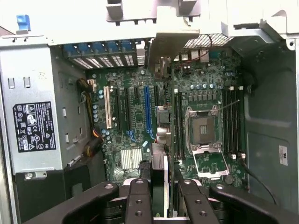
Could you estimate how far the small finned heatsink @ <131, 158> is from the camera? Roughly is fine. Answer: 39 centimeters
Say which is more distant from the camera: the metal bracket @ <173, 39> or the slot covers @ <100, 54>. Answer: the slot covers
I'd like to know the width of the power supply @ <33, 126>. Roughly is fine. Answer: 12 centimeters
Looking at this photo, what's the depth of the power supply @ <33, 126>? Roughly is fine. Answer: 24 centimeters
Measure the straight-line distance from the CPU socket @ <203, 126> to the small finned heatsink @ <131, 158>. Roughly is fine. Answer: 17 centimeters
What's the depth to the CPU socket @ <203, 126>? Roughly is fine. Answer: 39 centimeters
